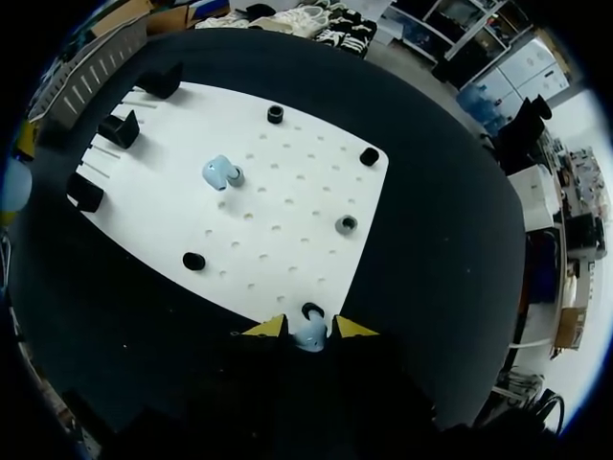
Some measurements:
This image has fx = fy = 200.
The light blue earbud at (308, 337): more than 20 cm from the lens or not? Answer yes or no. no
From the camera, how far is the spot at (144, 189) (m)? 0.111 m
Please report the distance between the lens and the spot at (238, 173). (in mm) 116 mm
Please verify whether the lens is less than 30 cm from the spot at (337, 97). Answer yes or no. yes
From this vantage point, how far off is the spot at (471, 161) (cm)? 20.5 cm
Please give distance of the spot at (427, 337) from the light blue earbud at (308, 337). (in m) 0.138 m
